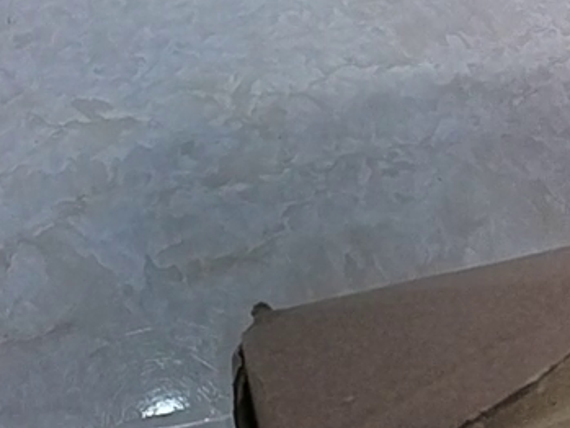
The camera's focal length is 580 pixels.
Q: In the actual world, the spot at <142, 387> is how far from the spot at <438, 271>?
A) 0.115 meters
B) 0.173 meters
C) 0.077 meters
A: B
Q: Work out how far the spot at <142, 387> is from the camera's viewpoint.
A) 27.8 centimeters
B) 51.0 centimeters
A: A
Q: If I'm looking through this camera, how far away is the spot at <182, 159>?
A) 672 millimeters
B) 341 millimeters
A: B
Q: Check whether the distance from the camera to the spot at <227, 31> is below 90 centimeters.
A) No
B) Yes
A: B
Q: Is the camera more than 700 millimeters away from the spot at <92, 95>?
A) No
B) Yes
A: A
